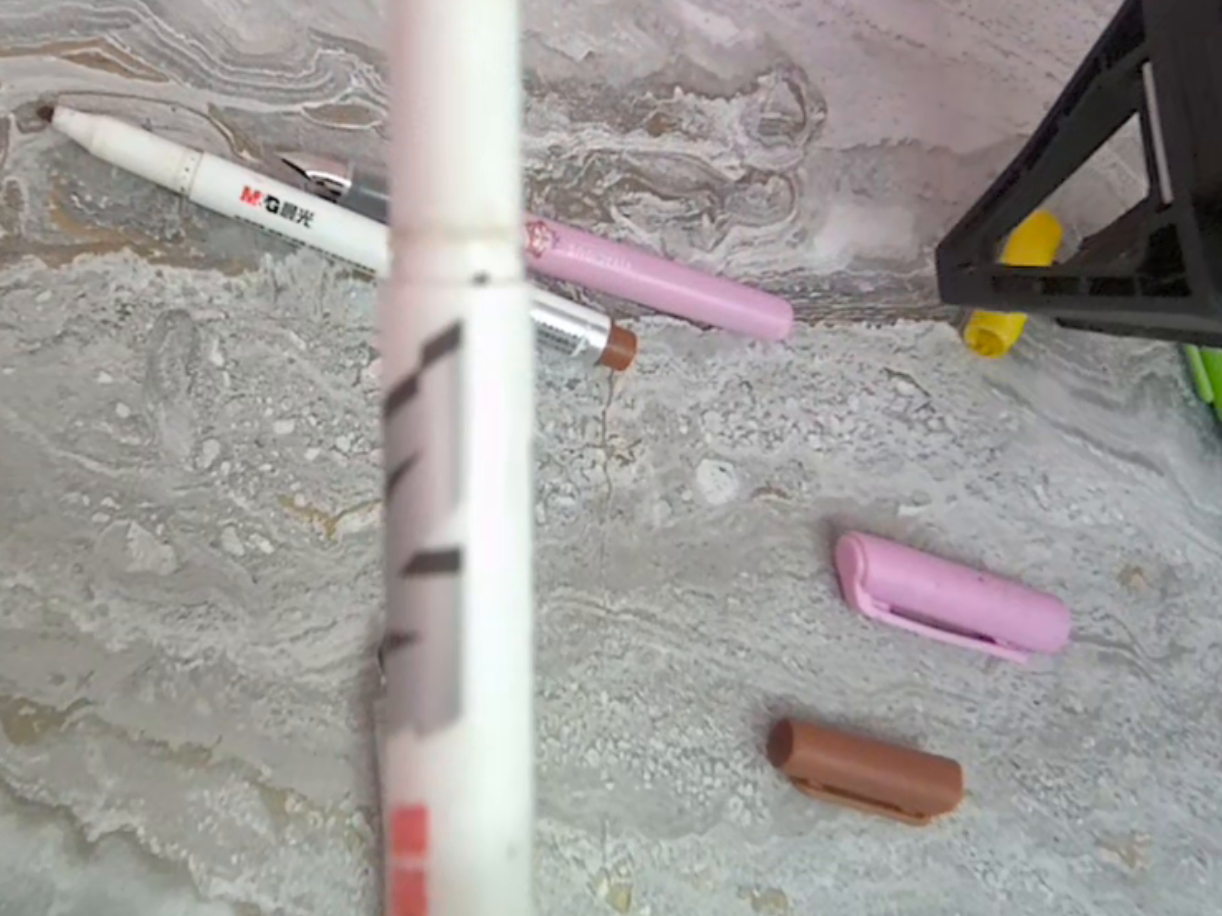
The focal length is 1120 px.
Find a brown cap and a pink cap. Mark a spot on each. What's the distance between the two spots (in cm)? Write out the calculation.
Brown cap: at (863, 769), depth ≈ 23.5 cm
Pink cap: at (946, 599), depth ≈ 25.4 cm
Gap in the image plane ≈ 3.9 cm
Depth gap = 25.4 − 23.5 = 1.9 cm
Straight-line distance = √(gap in the image plane² + depth gap²) = √(3.9² + 1.9²) = 4.3 cm
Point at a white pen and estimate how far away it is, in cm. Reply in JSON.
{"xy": [450, 265], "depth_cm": 7.0}
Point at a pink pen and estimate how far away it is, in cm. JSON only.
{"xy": [665, 281], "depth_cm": 25.4}
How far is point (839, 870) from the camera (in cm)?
23.7
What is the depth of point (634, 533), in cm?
24.4
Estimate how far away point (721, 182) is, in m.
0.279
